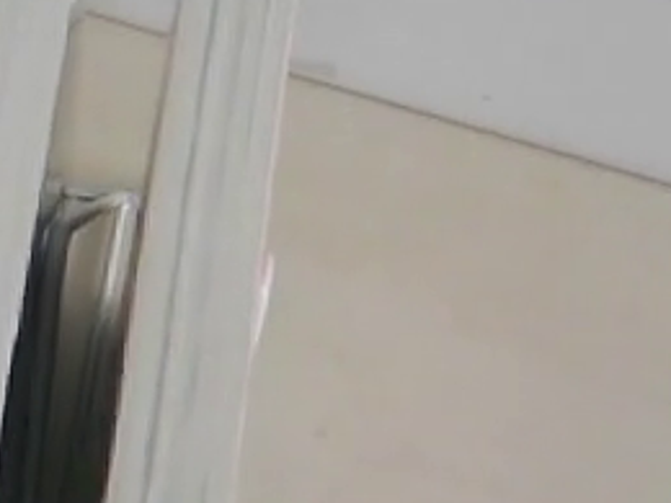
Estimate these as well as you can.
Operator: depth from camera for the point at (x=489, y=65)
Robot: Roughly 40.0 cm
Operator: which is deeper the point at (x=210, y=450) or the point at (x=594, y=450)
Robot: The point at (x=594, y=450)
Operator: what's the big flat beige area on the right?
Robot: looks like a plain wall
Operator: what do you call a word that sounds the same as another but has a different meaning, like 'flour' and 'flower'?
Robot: it's called a homophone.
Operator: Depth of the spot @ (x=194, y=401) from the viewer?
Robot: Roughly 15.8 cm
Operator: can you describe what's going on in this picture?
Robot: it's a tilted, blurry view of a mostly plain indoor space, with pale upright strips on the left and a broad beige surface meeting a light grey one along a thin slanted line. between the strips there's something dark and shiny with a glossy edge.
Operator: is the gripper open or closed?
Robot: can't tell, no gripper is clearly visible
